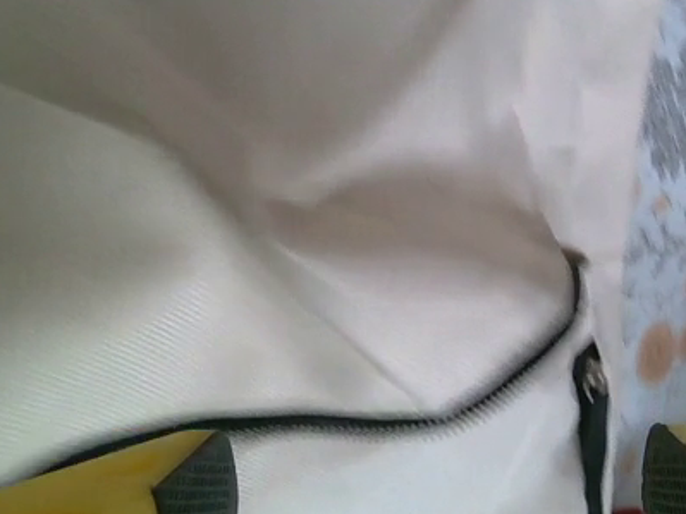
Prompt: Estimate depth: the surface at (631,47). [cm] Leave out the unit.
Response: 25.5

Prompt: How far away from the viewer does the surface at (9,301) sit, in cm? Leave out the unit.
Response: 13.1

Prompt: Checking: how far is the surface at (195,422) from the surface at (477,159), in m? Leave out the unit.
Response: 0.118

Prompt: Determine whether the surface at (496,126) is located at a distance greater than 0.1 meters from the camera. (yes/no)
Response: yes

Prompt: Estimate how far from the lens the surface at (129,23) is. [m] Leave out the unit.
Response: 0.155

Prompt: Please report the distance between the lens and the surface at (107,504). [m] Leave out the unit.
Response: 0.075

